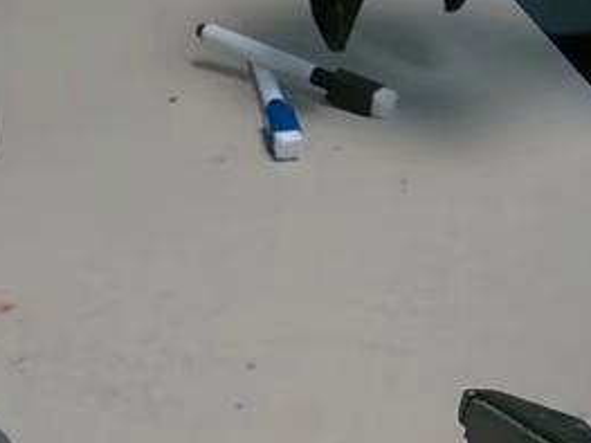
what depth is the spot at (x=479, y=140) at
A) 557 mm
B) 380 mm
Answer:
B
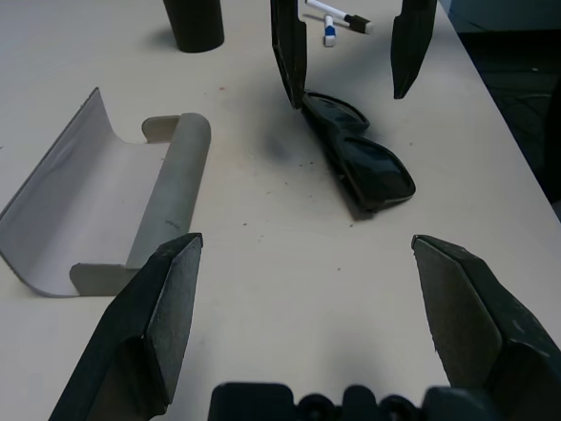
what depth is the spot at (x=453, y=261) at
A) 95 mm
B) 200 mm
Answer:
A
